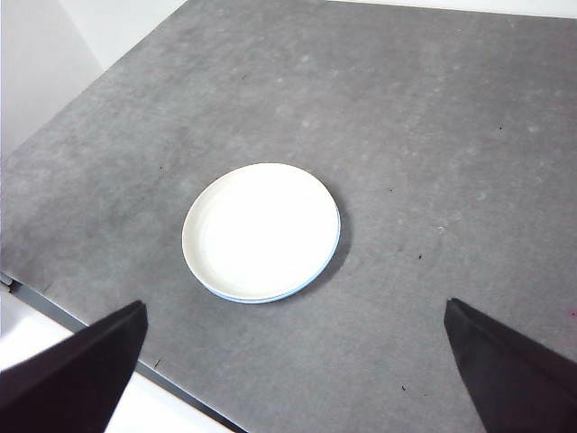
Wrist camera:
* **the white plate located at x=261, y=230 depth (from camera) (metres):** 0.54
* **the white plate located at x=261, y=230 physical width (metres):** 0.20
